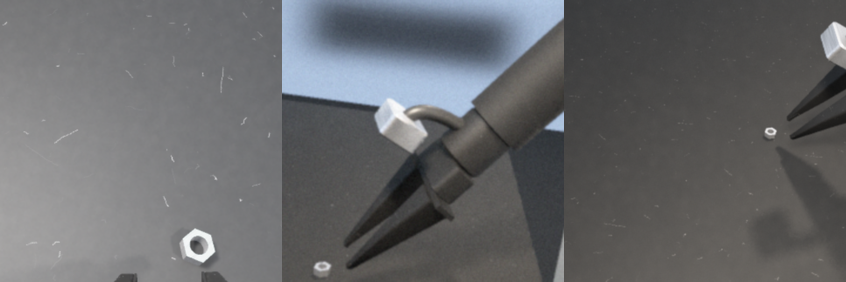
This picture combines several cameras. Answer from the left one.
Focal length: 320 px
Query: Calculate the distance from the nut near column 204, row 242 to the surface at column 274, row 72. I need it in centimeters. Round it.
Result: around 17 cm
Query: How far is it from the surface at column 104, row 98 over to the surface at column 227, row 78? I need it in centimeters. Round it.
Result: around 10 cm
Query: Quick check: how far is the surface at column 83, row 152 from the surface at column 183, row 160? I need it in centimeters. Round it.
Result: around 6 cm
